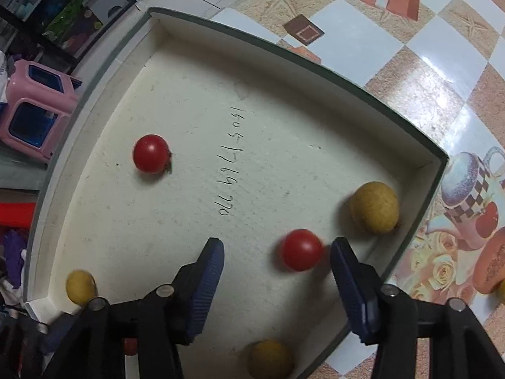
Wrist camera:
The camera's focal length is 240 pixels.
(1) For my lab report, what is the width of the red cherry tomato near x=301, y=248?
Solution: 2.1 centimeters
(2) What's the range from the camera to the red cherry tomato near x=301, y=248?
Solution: 11.3 centimeters
